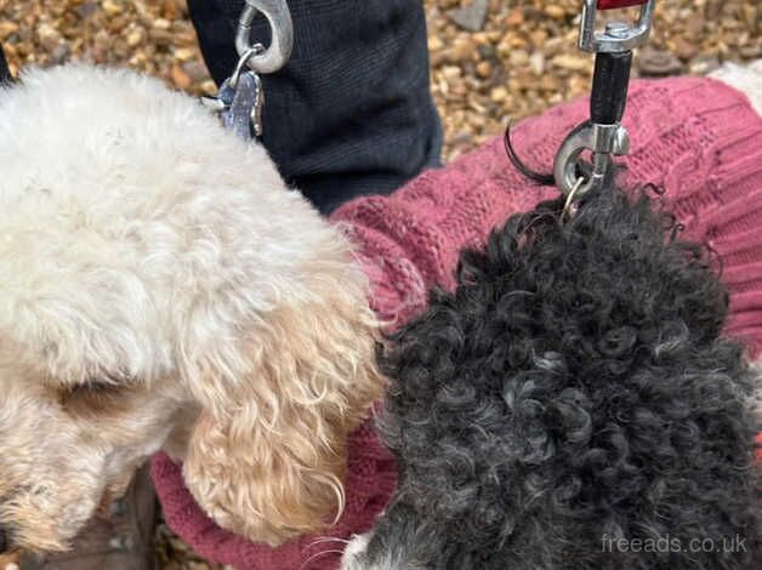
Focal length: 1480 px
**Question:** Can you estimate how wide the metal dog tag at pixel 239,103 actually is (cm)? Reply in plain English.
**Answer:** Close to 2.3 cm.

